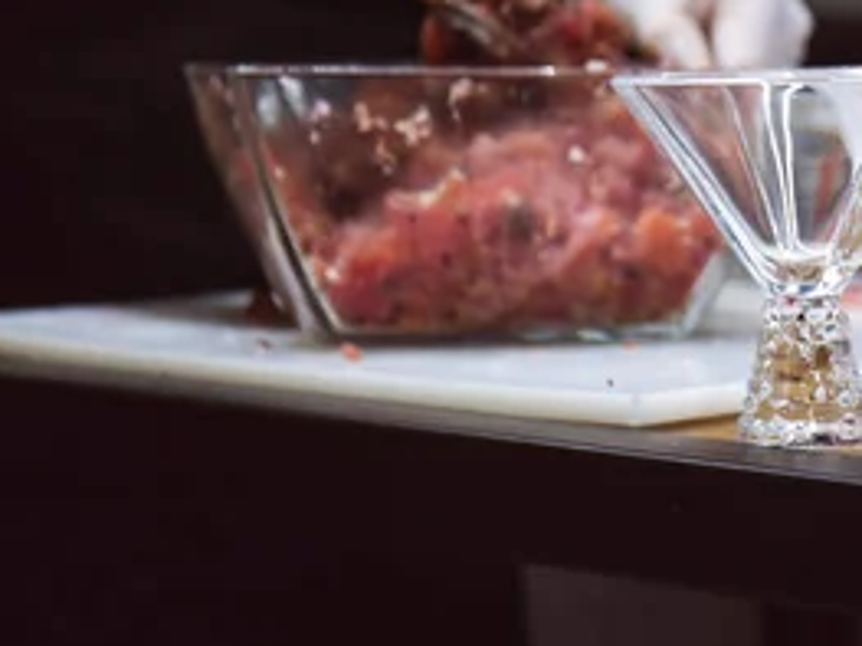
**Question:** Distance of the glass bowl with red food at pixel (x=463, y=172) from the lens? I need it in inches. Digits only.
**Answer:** 63.8

